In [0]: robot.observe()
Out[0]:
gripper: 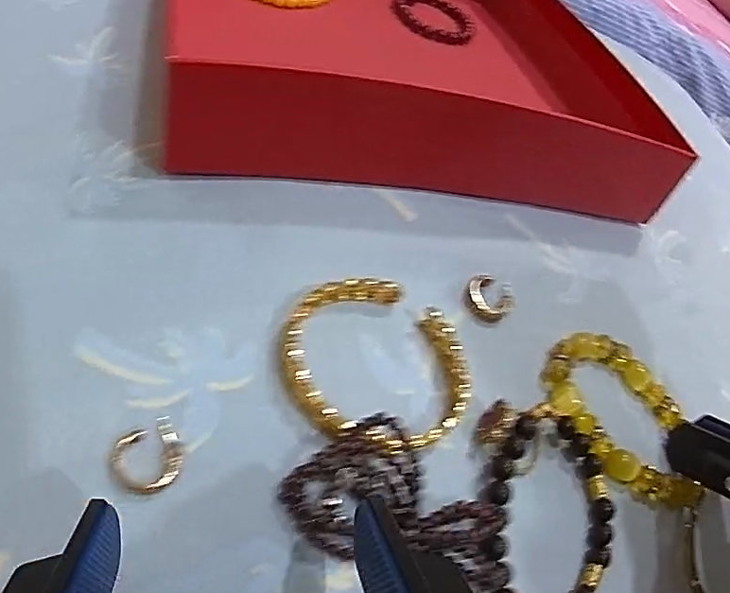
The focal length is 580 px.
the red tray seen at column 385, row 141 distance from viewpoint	8 inches
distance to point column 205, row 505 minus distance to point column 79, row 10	-5 inches
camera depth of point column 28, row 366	6 inches
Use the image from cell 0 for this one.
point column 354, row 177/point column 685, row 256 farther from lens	point column 685, row 256
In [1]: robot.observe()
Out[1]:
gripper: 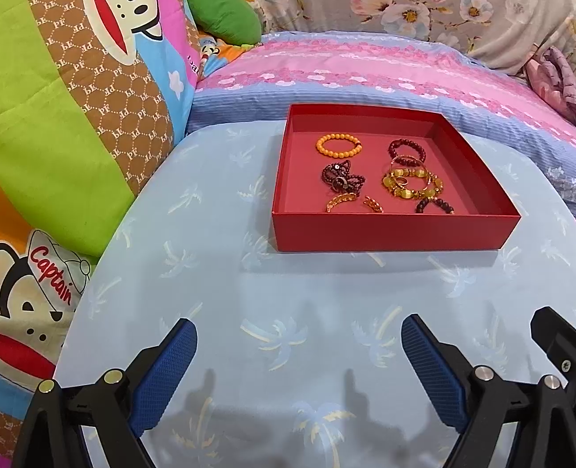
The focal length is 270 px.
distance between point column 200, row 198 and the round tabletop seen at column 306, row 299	7 inches
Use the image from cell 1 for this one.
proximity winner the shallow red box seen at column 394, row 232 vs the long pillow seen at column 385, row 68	the shallow red box
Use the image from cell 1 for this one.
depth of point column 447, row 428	5 inches
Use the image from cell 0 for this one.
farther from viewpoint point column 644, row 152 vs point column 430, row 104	point column 644, row 152
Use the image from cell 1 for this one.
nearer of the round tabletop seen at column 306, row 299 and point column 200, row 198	the round tabletop seen at column 306, row 299
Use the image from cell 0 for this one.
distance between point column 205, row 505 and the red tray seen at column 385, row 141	6 inches
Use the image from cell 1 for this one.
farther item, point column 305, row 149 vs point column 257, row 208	point column 305, row 149
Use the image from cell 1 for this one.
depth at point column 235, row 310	8 inches
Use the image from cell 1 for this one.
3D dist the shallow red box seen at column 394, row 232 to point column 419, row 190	5 inches
